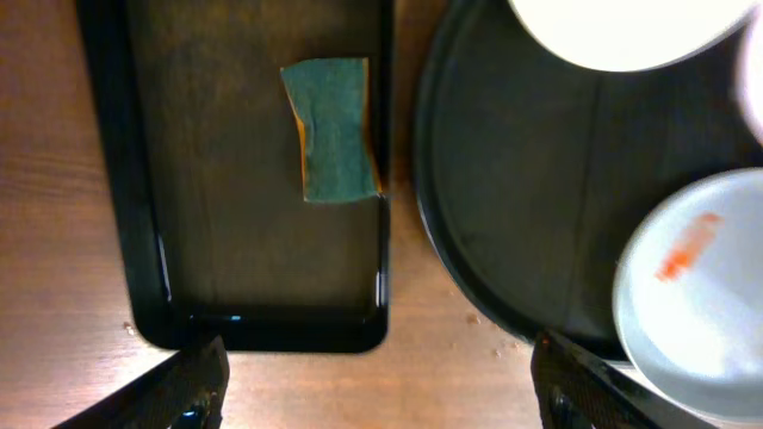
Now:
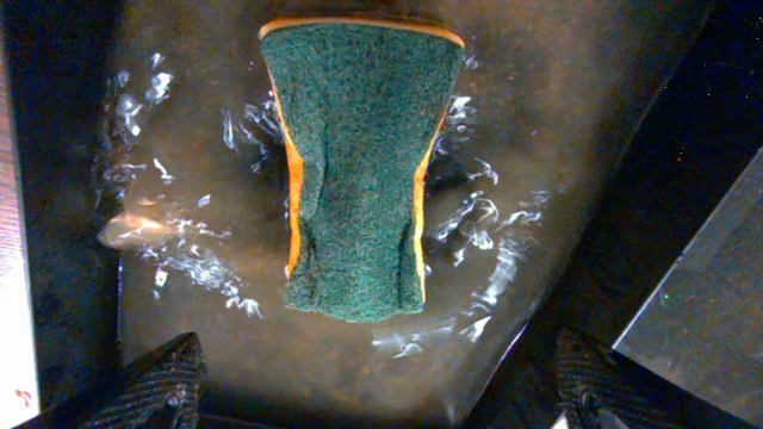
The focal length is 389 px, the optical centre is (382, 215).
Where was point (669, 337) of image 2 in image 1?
[484, 195]
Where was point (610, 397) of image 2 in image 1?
on the gripper
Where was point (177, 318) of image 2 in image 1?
[199, 253]
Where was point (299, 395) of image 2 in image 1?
[278, 292]
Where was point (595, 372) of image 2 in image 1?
on the gripper
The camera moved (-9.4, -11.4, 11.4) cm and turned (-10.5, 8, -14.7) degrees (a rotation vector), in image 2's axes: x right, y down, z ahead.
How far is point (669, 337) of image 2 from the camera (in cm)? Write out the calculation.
Same point in image 1: (484, 195)
Lens distortion: small
Without the rotation = (484, 195) rotated by (10.5, -8, 14.7) degrees = (440, 144)
Shift in x = 440 - 669 = -229 px
Pixels from centre = 440 - 382 = 58 px
Depth = (focal length * move right - pixels from centre * move ahead) / shift = (389 * (-9.4) - 58 * 11.4) / (-229) = (-3656.6 - 661.2) / (-229) = -4317.8 / (-229) = 18.9 cm
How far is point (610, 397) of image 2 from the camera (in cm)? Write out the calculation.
Same point in image 1: it moves with the camera, so can't triangulate
Depth by eye ~ 7.3 cm
